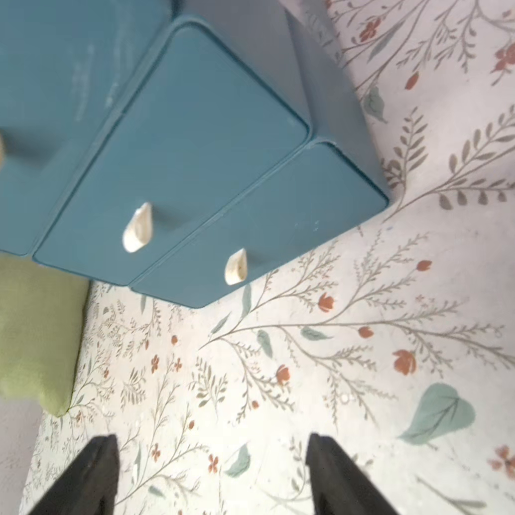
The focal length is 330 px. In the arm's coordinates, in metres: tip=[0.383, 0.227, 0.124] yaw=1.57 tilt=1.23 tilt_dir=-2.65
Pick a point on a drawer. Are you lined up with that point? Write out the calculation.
Drawer: pixel (203, 130)
Going straight down, the gripper lands at: (411, 465)
Error right in the picture: about 0.005 m, after correcting for the viewing angle (in raw pixels, the point is left of the landing spot)
Error up in the picture: about 0.117 m
Picture right, in the arm's axes = (cos(yaw), sin(yaw)) = (cos(1.57), sin(1.57)) = (0.001, 1.000)
Picture up, in the arm's axes = (-sin(yaw), cos(yaw)) = (-1.000, 0.001)
Move = error right * picture right + error up * picture up = 0.005 * (0.001, 1.000) + 0.117 * (-1.000, 0.001) = (-0.117, 0.005) m
Target = tip + move = (0.383, 0.227) + (-0.117, 0.005) = (0.266, 0.232) m
Length of the move = sqrt((-0.117)^2 + 0.005^2) = 0.117 m
Lined up (within 0.02 m)? 0.117 >= 0.02, so no
